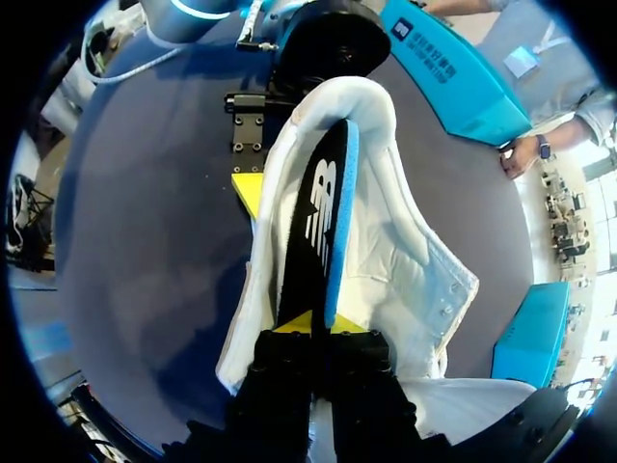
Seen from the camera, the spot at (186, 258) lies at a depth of 0.144 metres.
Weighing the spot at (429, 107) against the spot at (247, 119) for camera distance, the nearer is the spot at (247, 119).
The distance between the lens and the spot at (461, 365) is 0.209 metres.
